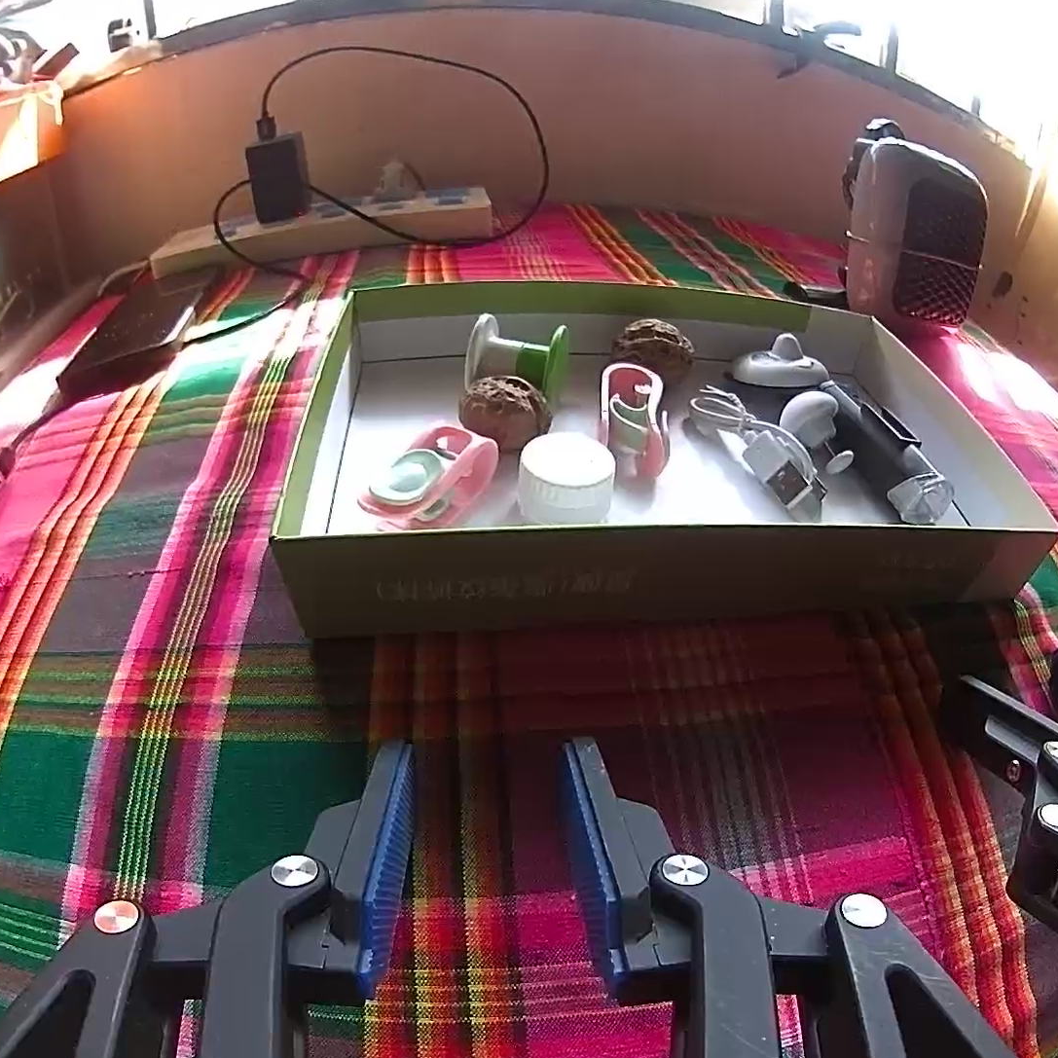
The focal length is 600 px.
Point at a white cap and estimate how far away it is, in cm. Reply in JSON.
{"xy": [566, 479], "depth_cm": 15.7}
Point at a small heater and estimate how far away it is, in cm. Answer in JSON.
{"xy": [920, 226], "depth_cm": 23.1}
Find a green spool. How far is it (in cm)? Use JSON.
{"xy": [521, 357], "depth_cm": 19.2}
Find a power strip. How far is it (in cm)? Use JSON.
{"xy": [331, 226], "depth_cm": 34.7}
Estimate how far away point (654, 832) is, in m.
0.088
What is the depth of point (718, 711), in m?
0.136
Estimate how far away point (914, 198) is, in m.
0.220
